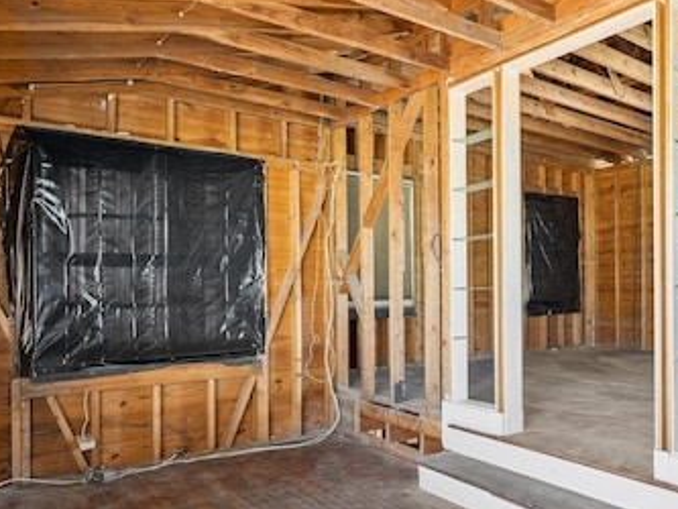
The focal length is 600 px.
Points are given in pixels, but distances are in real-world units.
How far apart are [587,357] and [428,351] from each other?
365 cm

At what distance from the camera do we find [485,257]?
25.2 feet

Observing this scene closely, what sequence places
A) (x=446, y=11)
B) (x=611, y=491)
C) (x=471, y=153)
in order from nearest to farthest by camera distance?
(x=611, y=491) < (x=446, y=11) < (x=471, y=153)

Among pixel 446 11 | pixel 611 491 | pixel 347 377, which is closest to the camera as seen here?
pixel 611 491

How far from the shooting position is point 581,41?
11.9 ft

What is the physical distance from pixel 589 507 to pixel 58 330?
4.11 metres

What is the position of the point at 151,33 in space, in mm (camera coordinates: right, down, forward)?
(-1225, -1494, 4516)

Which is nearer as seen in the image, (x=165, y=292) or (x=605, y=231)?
(x=165, y=292)

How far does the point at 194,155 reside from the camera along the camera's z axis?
568 cm

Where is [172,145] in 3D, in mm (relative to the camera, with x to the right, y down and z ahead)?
(-1383, -924, 5616)

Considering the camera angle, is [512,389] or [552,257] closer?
[512,389]

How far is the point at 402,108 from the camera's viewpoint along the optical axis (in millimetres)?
5320

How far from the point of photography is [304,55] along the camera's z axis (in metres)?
4.52

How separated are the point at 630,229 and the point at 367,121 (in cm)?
457

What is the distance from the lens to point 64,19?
385cm

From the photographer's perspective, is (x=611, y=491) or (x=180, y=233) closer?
(x=611, y=491)

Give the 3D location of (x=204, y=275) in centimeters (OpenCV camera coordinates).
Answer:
(-114, 21, 563)

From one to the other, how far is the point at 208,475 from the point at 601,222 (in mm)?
6573

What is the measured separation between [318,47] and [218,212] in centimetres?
180

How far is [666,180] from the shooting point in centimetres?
297

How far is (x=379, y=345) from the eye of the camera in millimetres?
6992

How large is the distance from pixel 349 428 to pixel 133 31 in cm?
380

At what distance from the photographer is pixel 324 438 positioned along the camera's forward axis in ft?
19.3
